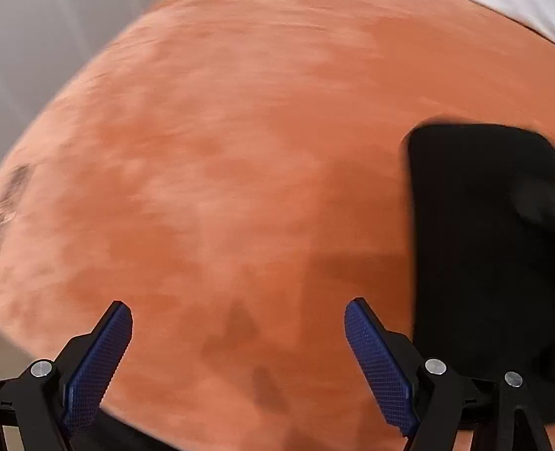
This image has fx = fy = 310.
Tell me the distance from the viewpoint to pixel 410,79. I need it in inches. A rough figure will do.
Seen from the camera, pixel 410,79 lies at a depth of 15 in.
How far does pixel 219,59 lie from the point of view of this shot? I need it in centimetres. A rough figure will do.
The z-distance from the camera to pixel 219,59 is 39 cm.
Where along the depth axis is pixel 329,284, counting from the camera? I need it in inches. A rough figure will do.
The distance between the lens and pixel 329,284 is 9 in.
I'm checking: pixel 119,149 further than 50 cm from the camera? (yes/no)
no
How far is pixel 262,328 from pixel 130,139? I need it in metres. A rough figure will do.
A string stretched from pixel 262,328 to pixel 130,139 would measure 0.25 m.
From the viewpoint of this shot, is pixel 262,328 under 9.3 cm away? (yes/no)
no
